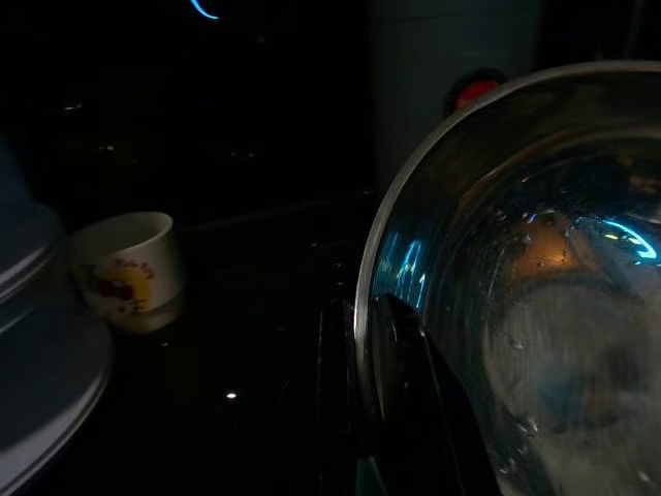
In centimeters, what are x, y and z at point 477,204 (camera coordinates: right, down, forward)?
(4.7, -1.4, 13.7)

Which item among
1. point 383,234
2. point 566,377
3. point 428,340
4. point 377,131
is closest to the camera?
point 428,340

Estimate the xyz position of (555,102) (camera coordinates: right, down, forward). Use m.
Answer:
(0.064, -0.041, 0.121)

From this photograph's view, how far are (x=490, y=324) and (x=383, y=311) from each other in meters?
0.057

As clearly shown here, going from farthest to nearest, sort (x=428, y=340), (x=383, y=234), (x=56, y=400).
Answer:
(x=56, y=400), (x=383, y=234), (x=428, y=340)

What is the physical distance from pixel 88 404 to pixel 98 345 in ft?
0.178

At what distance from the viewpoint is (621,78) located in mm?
116

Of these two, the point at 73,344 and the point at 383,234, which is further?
the point at 73,344

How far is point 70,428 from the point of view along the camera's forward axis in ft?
0.830

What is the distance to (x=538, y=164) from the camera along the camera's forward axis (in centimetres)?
13.7

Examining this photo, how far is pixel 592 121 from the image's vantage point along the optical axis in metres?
0.130

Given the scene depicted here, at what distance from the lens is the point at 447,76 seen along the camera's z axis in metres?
0.282

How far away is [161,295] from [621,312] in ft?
1.035

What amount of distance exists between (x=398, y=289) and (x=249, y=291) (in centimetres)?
29.3

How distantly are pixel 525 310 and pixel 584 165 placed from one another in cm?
5.2

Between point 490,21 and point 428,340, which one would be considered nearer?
point 428,340

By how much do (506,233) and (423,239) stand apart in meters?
0.033

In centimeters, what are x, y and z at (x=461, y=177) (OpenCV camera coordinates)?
(3.9, -2.1, 12.9)

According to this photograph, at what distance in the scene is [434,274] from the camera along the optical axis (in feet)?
0.440

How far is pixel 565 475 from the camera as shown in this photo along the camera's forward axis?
4.59 inches

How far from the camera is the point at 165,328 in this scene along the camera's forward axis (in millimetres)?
360

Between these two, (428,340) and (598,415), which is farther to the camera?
(598,415)

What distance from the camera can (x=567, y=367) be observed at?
12.9 centimetres
